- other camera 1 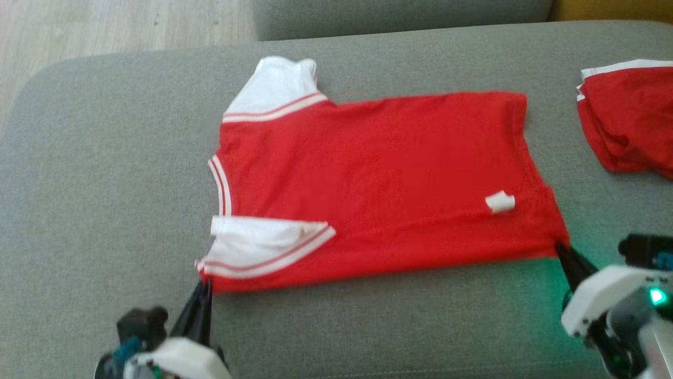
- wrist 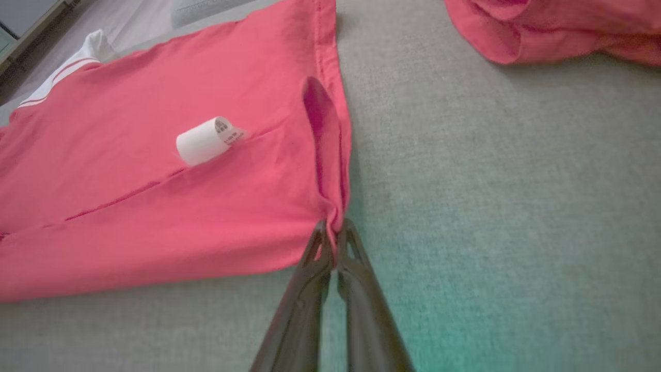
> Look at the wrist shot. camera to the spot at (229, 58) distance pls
0.209 metres
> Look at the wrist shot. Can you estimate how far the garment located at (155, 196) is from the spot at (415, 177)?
0.160 metres
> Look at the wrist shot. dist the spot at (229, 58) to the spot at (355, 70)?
0.111 metres
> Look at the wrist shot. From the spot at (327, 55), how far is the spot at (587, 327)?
0.210 metres
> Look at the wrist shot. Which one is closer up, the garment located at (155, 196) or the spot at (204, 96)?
The garment located at (155, 196)
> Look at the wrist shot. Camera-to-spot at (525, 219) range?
0.115 metres
